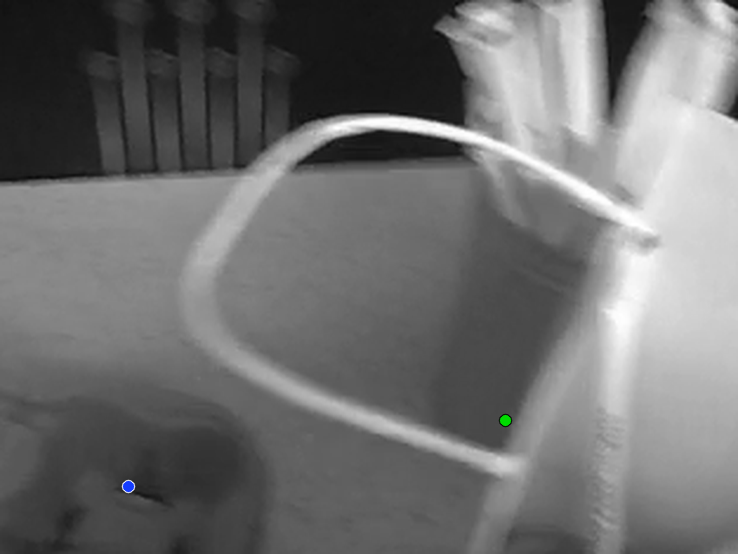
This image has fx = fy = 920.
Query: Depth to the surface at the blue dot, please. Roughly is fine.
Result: 39 centimetres
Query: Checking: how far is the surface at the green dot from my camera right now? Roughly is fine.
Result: 45 centimetres
